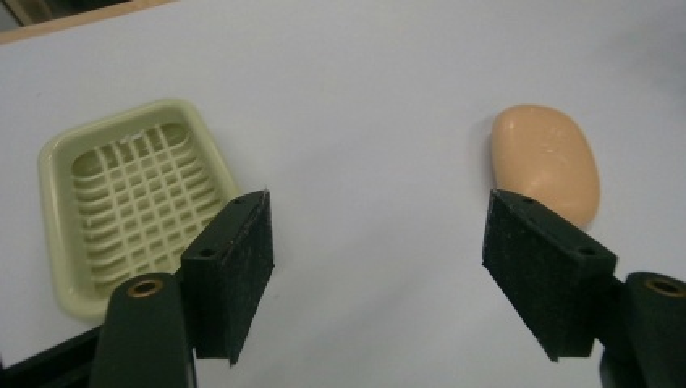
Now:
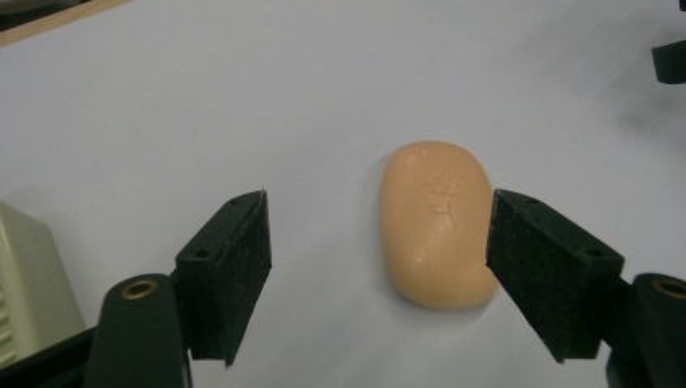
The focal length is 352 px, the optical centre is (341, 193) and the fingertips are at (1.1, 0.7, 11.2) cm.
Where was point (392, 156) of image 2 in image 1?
[501, 112]
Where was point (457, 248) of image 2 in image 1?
[566, 178]
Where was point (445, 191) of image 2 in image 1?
[553, 139]
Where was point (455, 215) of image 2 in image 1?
[562, 156]
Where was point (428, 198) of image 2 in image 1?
[539, 143]
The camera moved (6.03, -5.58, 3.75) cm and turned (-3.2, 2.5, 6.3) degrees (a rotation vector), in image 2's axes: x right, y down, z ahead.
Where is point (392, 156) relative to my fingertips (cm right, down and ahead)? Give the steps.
Match in image 1: (501, 112)
Lens distortion: small
With the camera's turn undone = (501, 112) rotated by (3.2, -2.5, -6.3) degrees = (474, 76)
Parallax in x = 474 - 392 = 82 px
Pixels from centre = 474 - 341 = 133 px
Depth = (focal length × move right - pixels from centre × move ahead) / parallax = (352 × 6.03 - 133 × 3.75) / 82 = (2122.56 - 498.75) / 82 = 1623.81 / 82 = 19.8 cm
Right of the camera = (x - centre x) × depth / focal length = (392 - 341) × 19.8 / 352 = 2.9 cm
Down from the camera = (y - centre y) × depth / focal length = (156 - 193) × 19.8 / 352 = -2.1 cm
From the fingertips = (right, down, depth) - fingertips = (2.9, -2.1, 19.8) - (1.1, 0.7, 11.2) = (1.8, -2.8, 8.6) cm
If I closed now, would that point be between the fingertips? no
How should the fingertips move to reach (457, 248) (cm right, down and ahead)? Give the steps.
Match in image 1: (566, 178)
Lens distortion: small
With the camera's turn undone = (566, 178) rotated by (3.2, -2.5, -6.3) degrees = (542, 136)
Parallax in y = 136 - 248 = -112 px
Pixels from centre = 136 - 193 = -57 px
Depth = (focal length × move down - pixels from centre × move ahead) / parallax = (352 × (-5.58) - (-57) × 3.75) / (-112) = (-1964.16 - (-213.75)) / (-112) = -1750.41 / (-112) = 15.6 cm
Right of the camera = (x - centre x) × depth / focal length = (457 - 341) × 15.6 / 352 = 5.1 cm
Down from the camera = (y - centre y) × depth / focal length = (248 - 193) × 15.6 / 352 = 2.4 cm
From the fingertips = (right, down, depth) - fingertips = (5.1, 2.4, 15.6) - (1.1, 0.7, 11.2) = (4.0, 1.7, 4.4) cm
If I closed now, would that point be between the fingertips? no
